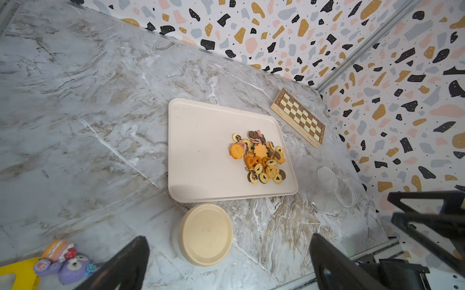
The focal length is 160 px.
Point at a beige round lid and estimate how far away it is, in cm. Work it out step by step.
Location: (205, 228)
Endpoints: (179, 231), (232, 238)
Apparent size = sqrt((232 - 179)^2 + (238 - 231)^2) = 53 px
Actual size ≈ 8.2 cm
Distance = focal length * actual size / apparent size = 160 * 8.2 / 53 = 24.8 cm
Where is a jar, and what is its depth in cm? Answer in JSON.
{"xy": [331, 194], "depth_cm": 56.5}
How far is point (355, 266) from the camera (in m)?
0.069
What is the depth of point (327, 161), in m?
0.639
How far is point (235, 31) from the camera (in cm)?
60.1
